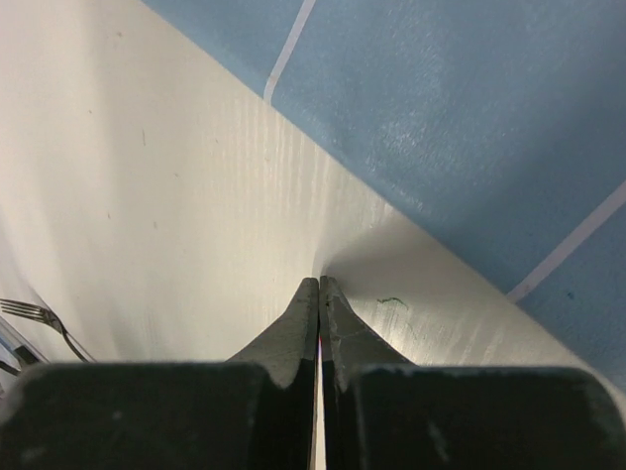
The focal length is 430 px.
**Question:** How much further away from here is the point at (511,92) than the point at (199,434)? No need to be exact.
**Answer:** 0.06 metres.

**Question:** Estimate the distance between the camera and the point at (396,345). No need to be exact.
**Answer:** 0.14 metres.

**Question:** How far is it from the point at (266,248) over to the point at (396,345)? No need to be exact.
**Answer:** 0.06 metres.

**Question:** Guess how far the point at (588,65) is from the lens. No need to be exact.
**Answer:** 0.08 metres.

